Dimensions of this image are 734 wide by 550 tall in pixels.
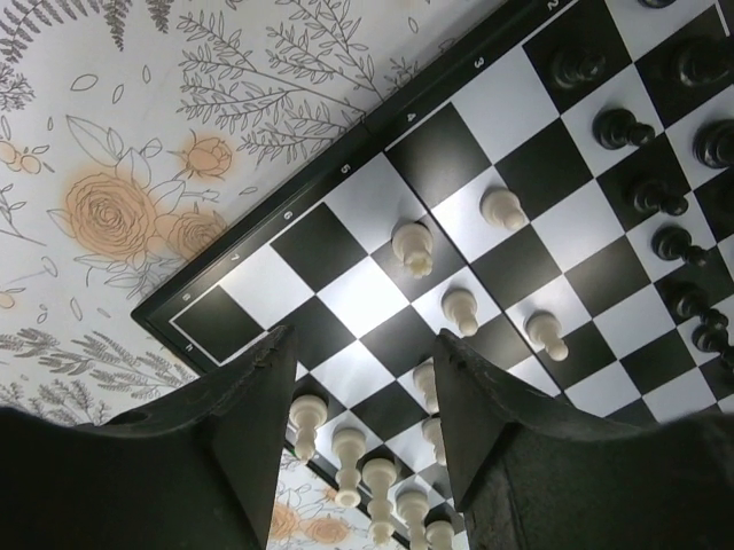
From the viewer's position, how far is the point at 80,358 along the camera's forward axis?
239mm

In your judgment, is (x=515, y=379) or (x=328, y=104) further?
(x=328, y=104)

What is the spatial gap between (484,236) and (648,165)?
0.239 ft

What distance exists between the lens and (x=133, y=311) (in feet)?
0.692

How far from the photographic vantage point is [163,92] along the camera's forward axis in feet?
0.603

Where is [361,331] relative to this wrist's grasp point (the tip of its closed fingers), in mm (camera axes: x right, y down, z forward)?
(-1, 6, 68)

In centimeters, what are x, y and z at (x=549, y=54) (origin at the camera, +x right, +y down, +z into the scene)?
(6.8, -8.5, 16.7)

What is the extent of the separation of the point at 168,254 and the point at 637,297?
22.6cm

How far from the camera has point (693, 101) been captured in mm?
175

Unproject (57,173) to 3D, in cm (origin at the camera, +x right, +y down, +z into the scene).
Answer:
(-13.8, -4.7, 19.7)

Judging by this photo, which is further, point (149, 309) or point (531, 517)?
point (149, 309)

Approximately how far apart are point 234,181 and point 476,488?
0.162 m

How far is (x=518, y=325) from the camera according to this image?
21.8cm

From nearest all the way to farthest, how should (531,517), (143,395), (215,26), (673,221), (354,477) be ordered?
(531,517), (215,26), (673,221), (354,477), (143,395)

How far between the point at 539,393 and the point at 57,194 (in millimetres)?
217

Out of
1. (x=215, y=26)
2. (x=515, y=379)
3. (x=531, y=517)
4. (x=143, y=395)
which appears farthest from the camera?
(x=143, y=395)

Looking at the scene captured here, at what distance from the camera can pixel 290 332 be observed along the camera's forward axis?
14.0 centimetres

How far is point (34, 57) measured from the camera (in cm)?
17.7

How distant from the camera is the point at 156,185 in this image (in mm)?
200

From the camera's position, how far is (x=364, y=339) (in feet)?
0.718

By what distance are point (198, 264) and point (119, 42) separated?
0.093m

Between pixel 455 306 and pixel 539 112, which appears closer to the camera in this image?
pixel 539 112

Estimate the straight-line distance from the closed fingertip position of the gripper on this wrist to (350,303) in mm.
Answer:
61

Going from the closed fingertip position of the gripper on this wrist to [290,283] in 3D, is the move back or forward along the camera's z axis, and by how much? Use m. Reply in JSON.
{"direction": "forward", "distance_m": 0.056}

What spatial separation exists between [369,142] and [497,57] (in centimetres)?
5.7

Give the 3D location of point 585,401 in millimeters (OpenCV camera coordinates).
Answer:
(117, 66, 240)

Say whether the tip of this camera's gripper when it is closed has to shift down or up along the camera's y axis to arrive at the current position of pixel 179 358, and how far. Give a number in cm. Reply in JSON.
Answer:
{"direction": "down", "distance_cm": 2.0}
